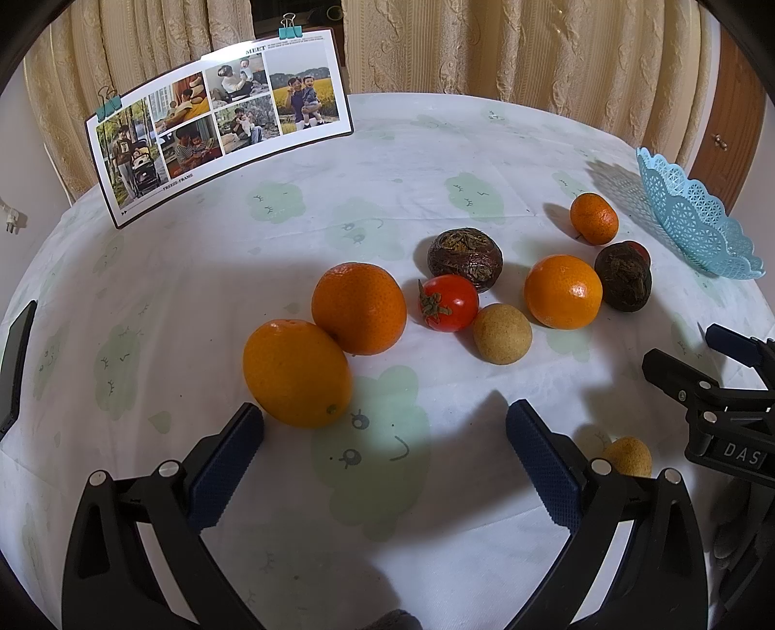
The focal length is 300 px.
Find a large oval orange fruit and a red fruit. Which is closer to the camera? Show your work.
Large oval orange fruit: pixel (294, 368), depth ~ 9.1 cm
Red fruit: pixel (448, 300), depth ~ 12.1 cm
Comparison: 9.1 < 12.1
Closer to the camera: large oval orange fruit
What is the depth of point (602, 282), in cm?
14.0
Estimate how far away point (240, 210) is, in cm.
20.5
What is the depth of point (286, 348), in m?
0.093
